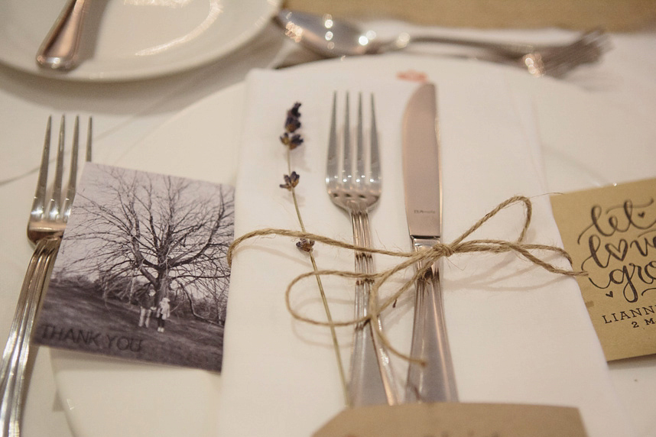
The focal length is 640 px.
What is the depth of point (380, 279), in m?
0.263
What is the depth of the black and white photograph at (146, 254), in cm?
26.5
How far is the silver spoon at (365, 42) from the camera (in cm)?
40.2
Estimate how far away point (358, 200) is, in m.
0.282
